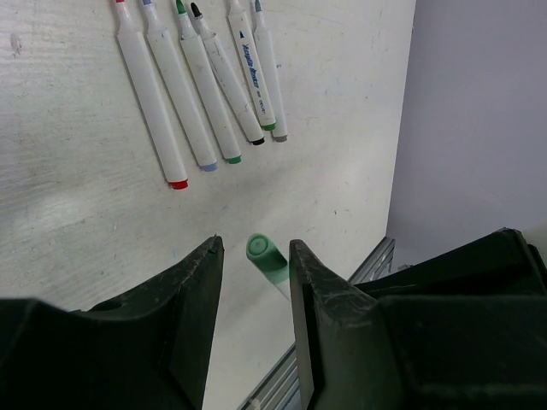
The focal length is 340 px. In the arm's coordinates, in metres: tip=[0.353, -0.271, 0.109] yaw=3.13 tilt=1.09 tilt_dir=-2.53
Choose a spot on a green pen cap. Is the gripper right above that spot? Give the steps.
Green pen cap: at (265, 255)
Where the gripper would land: (255, 245)
Offset right in the image ≈ -0.002 m
Offset up in the image ≈ -0.002 m
Image right, in the arm's axes = (cos(yaw), sin(yaw)) = (cos(3.13), sin(3.13)) = (-1.000, 0.012)
Image up, in the arm's axes = (-sin(yaw), cos(yaw)) = (-0.012, -1.000)
Move = offset right * image right + offset up * image up = -0.002 * (-1.000, 0.012) + (-0.002) * (-0.012, -1.000) = (0.002, 0.002) m
New position = tip + move = (0.353, -0.271) + (0.002, 0.002) = (0.355, -0.269) m
Length of the move = sqrt(0.002^2 + 0.002^2) = 0.003 m
Lined up (within 0.02 m)? 0.003 < 0.02, so yes
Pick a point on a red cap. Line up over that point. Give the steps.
Red cap: at (177, 185)
Where the gripper would land: (255, 245)
Offset right in the image ≈ 0.031 m (measured in the arm's xy plane; from this camera angle, the point appears left of the landing spot)
Offset up in the image ≈ 0.008 m
Image right, in the arm's axes = (cos(yaw), sin(yaw)) = (cos(3.13), sin(3.13)) = (-1.000, 0.012)
Image up, in the arm's axes = (-sin(yaw), cos(yaw)) = (-0.012, -1.000)
Move = offset right * image right + offset up * image up = 0.031 * (-1.000, 0.012) + 0.008 * (-0.012, -1.000) = (-0.031, -0.008) m
New position = tip + move = (0.353, -0.271) + (-0.031, -0.008) = (0.322, -0.279) m
Length of the move = sqrt((-0.031)^2 + (-0.008)^2) = 0.032 m
Lined up already (within 0.02 m)? 0.032 >= 0.02, so no
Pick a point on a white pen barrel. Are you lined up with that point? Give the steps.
White pen barrel: at (192, 46)
Where the gripper would land: (255, 245)
Offset right in the image ≈ 0.049 m (measured in the arm's xy plane; from this camera angle, the point appears left of the landing spot)
Offset up in the image ≈ 0.091 m
Image right, in the arm's axes = (cos(yaw), sin(yaw)) = (cos(3.13), sin(3.13)) = (-1.000, 0.012)
Image up, in the arm's axes = (-sin(yaw), cos(yaw)) = (-0.012, -1.000)
Move = offset right * image right + offset up * image up = 0.049 * (-1.000, 0.012) + 0.091 * (-0.012, -1.000) = (-0.050, -0.090) m
New position = tip + move = (0.353, -0.271) + (-0.050, -0.090) = (0.303, -0.361) m
Length of the move = sqrt((-0.050)^2 + (-0.090)^2) = 0.103 m
Lined up (within 0.02 m)? 0.103 >= 0.02, so no
